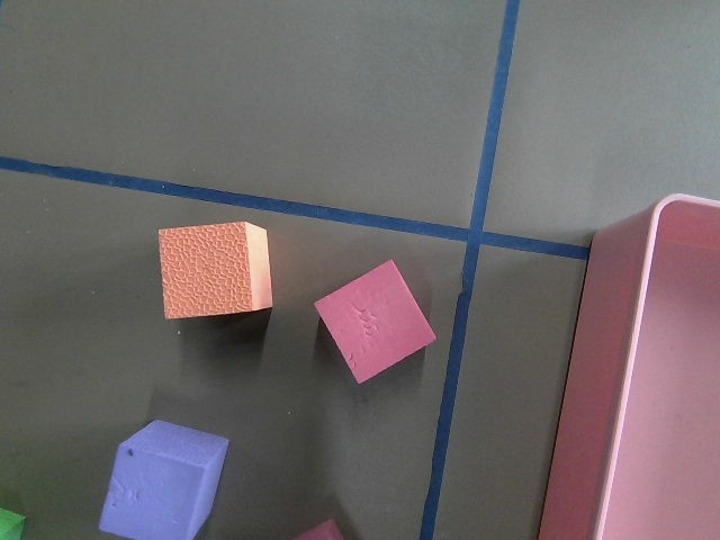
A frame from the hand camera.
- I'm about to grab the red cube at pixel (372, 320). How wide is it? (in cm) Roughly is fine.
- Roughly 6cm.
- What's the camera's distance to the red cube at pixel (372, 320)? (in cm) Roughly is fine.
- Roughly 34cm.
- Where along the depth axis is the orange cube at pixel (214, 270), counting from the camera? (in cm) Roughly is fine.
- Roughly 34cm.
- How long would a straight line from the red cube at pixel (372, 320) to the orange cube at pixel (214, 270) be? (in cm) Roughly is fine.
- Roughly 11cm.
